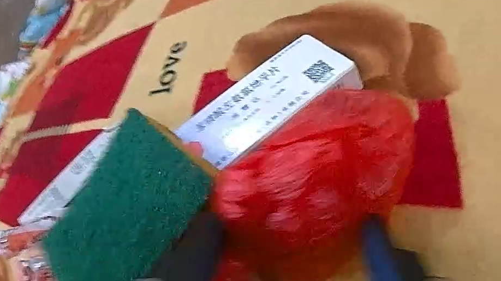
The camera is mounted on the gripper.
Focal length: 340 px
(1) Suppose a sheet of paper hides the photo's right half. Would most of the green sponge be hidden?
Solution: No.
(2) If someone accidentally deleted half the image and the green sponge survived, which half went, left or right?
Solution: Right.
